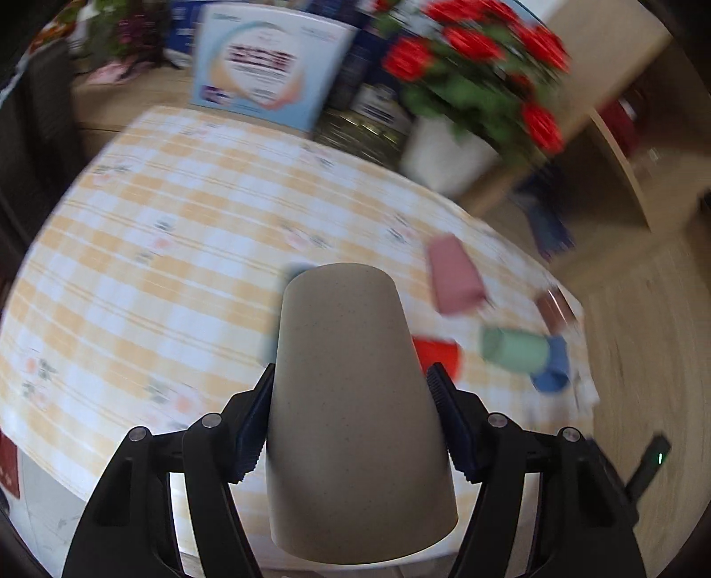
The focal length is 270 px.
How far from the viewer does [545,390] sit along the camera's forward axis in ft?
1.317

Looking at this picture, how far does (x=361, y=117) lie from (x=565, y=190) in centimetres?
69.6

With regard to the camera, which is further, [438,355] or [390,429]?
[438,355]

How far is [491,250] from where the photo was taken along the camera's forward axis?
0.496 m

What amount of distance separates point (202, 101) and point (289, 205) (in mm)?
360

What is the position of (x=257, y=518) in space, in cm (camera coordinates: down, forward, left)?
(21.0, 18.1, 9.1)

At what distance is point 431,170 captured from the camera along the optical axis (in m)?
0.448

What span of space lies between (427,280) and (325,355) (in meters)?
0.319

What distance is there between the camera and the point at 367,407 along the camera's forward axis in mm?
79

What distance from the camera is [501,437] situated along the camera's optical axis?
63 millimetres

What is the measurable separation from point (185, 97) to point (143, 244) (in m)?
0.425

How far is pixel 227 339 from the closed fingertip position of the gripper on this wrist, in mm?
170

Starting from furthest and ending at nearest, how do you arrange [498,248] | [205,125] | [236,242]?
[498,248], [205,125], [236,242]

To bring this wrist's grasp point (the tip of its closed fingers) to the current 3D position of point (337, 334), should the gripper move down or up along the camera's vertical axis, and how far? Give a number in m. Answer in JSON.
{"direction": "up", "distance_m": 0.021}

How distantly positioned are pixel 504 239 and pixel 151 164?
680 mm

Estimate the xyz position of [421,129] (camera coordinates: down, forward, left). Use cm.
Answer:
(-28.9, 40.4, -11.8)

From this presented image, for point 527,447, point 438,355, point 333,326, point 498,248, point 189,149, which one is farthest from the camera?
point 498,248

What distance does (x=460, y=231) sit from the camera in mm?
471

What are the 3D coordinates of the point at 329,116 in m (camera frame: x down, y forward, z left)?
(-0.404, 0.524, 0.055)

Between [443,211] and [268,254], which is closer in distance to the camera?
[268,254]

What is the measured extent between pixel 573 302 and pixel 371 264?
68.0 cm

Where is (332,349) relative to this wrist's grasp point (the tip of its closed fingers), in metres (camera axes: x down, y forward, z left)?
(-0.016, -0.037, 0.007)

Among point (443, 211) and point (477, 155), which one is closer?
point (477, 155)

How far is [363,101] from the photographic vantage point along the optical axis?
548 mm

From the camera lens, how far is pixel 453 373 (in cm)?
26.3

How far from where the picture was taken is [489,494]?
0.045 m

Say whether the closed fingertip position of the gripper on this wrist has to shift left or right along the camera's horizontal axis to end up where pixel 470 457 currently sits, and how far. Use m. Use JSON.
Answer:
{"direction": "right", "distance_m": 0.034}
